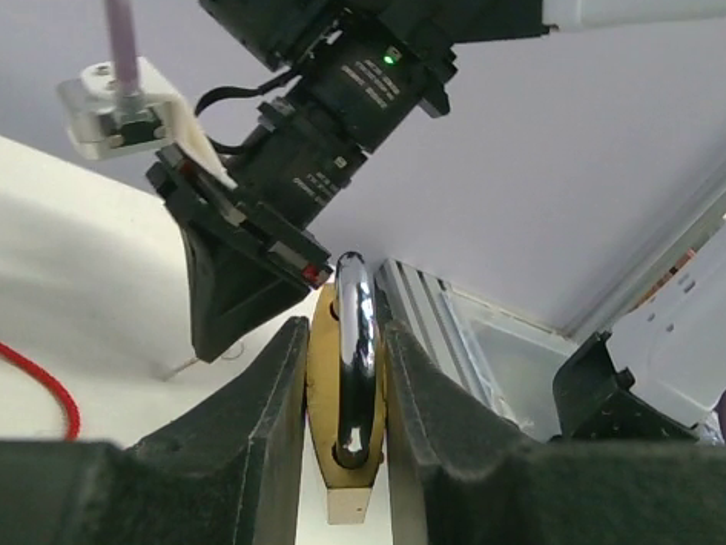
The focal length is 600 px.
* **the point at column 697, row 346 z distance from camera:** 13.5 inches.
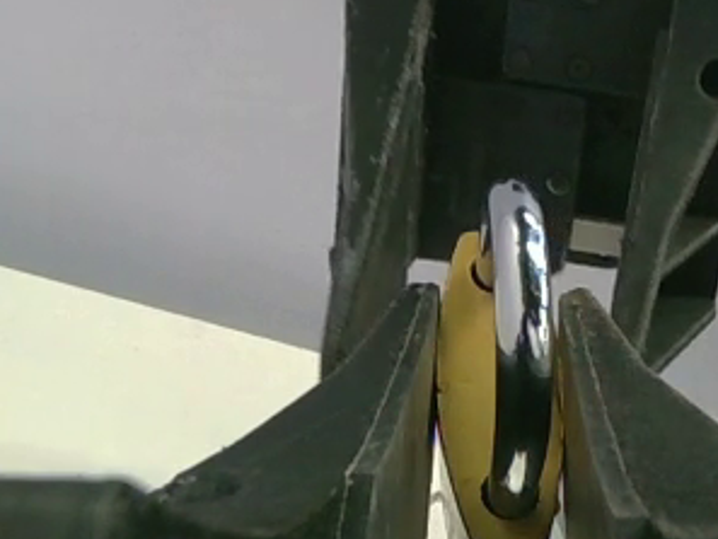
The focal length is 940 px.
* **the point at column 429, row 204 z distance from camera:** 9.5 inches.
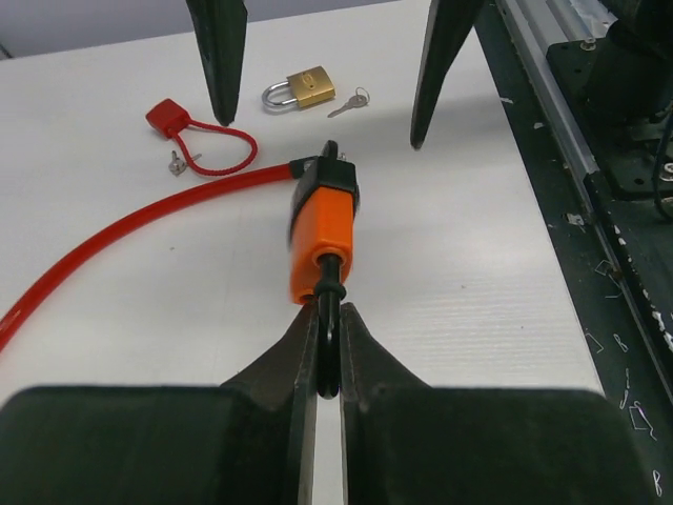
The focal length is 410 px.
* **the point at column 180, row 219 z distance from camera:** 14.0 inches.
